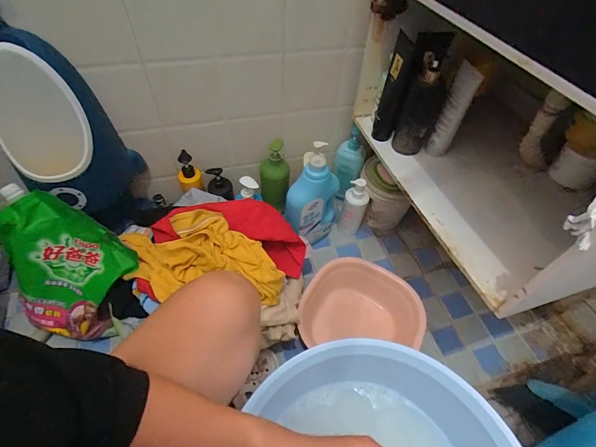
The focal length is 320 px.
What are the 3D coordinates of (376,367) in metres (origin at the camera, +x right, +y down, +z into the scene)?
(0.133, 0.242, 0.534)

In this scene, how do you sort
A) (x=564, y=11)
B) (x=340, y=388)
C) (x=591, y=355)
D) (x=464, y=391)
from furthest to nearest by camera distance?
(x=591, y=355) → (x=564, y=11) → (x=340, y=388) → (x=464, y=391)

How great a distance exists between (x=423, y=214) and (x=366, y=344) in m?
0.277

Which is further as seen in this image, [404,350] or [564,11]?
[564,11]

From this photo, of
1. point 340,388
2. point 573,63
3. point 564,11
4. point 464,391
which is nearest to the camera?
point 464,391

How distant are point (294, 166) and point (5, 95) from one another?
66.9cm

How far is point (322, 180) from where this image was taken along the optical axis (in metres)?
0.766

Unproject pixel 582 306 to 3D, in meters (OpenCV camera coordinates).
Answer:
(0.728, 0.213, 0.811)

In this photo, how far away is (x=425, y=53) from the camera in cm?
64.9

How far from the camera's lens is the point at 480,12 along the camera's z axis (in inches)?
23.78

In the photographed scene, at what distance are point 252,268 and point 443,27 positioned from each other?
1.973ft

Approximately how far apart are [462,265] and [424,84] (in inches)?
14.10

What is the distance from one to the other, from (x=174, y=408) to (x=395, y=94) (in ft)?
2.309

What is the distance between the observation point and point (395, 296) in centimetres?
77.9

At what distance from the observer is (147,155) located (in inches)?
32.10

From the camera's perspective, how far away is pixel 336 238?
976 millimetres

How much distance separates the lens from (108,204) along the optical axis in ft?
2.595

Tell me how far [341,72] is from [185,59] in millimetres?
365

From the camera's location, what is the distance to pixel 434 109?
66.9 centimetres

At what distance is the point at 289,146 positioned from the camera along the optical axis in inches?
36.57

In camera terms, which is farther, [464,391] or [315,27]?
[315,27]

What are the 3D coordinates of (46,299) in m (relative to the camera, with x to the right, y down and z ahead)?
(-0.544, 0.164, 0.685)

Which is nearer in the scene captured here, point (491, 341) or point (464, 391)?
point (464, 391)
